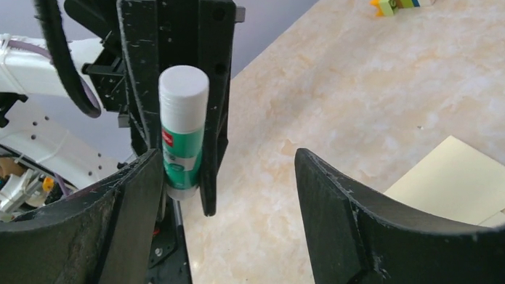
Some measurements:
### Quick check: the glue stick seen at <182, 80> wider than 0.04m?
No

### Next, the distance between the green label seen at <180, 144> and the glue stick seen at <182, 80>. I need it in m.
0.030

